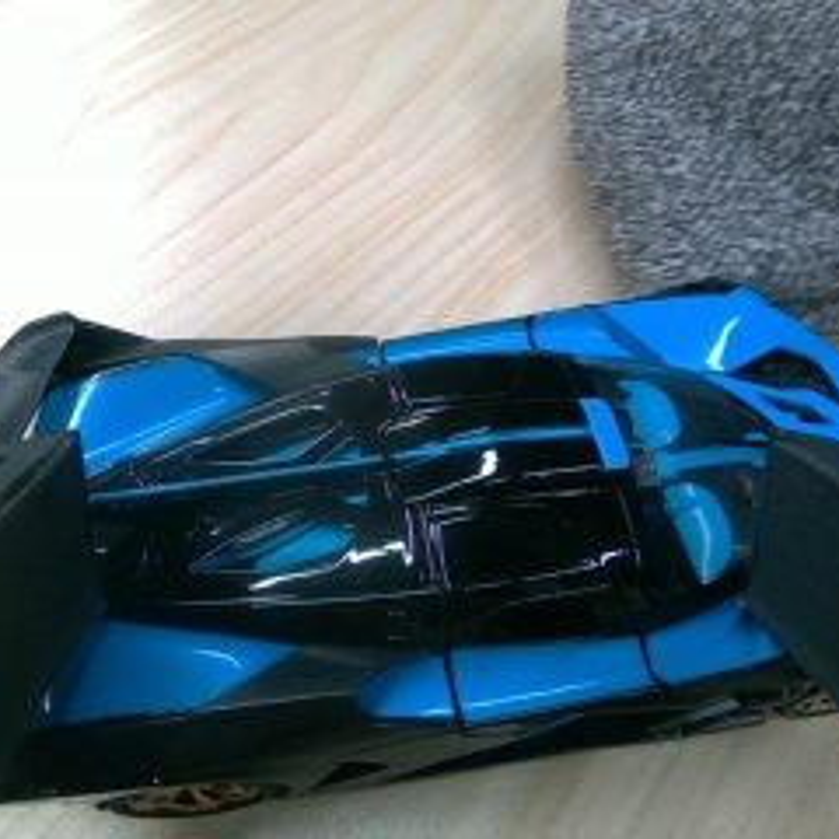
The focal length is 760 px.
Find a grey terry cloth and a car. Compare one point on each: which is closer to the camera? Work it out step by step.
Grey terry cloth: pixel (756, 106), depth ≈ 14.4 cm
Car: pixel (421, 522), depth ≈ 9.9 cm
Comparison: 9.9 < 14.4
Closer: car
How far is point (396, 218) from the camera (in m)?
0.179
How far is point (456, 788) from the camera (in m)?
0.109
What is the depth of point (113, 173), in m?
0.190
